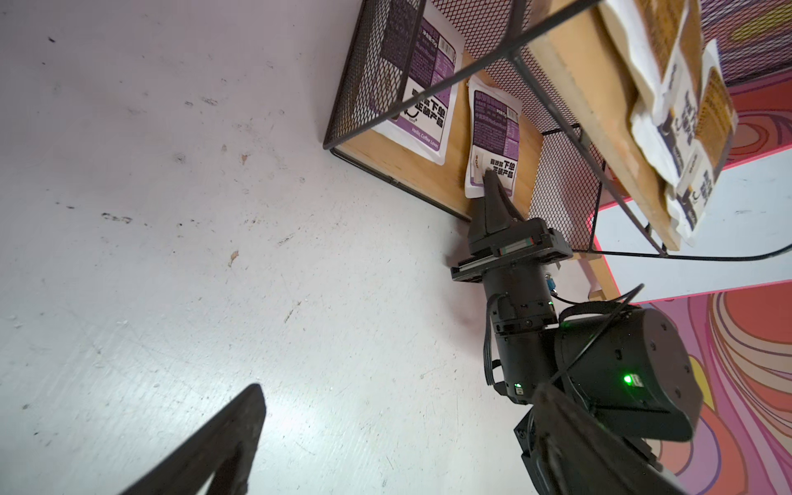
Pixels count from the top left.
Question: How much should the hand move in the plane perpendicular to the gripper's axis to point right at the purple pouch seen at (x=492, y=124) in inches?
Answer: The move is 4.2 inches to the right and 2.4 inches up.

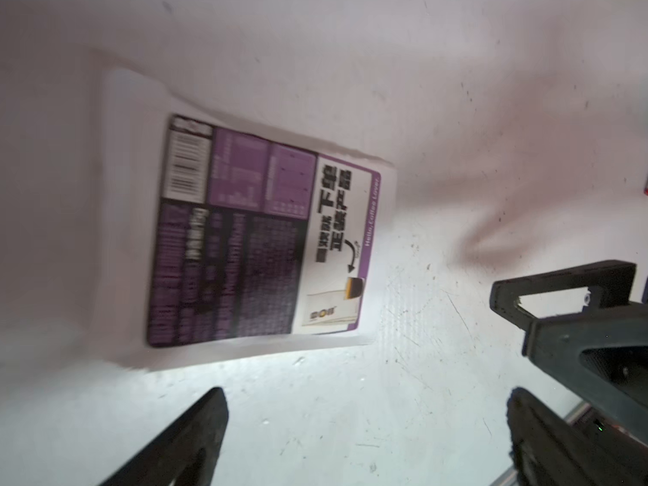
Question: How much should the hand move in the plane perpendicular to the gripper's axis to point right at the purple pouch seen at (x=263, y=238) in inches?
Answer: The move is 1.8 inches to the left and 1.2 inches up.

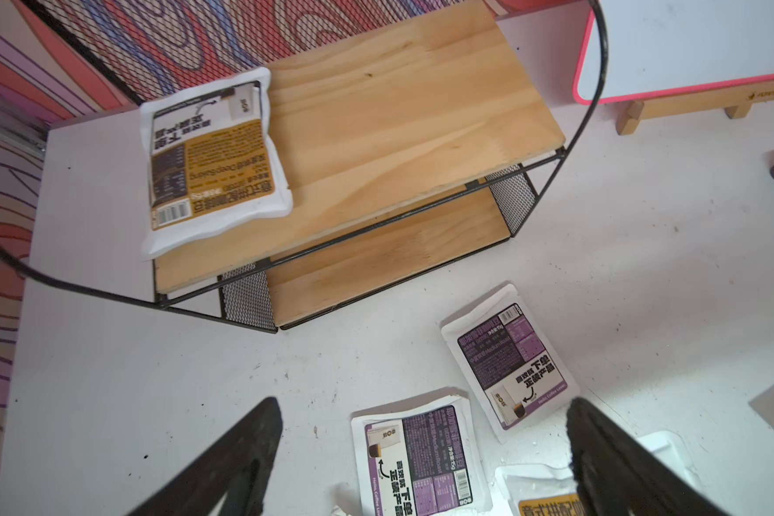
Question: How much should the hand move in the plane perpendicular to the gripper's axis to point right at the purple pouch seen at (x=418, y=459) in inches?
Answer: The move is 0.1 inches to the left and 8.3 inches down.

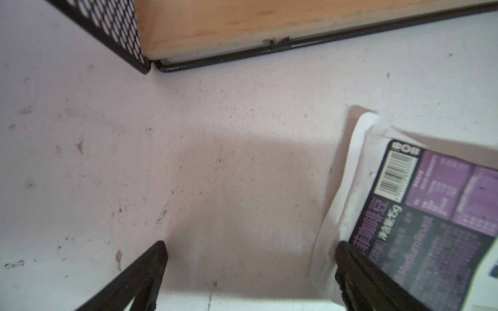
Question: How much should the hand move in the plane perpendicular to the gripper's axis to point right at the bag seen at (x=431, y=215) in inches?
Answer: The move is 3.6 inches to the right and 0.8 inches up.

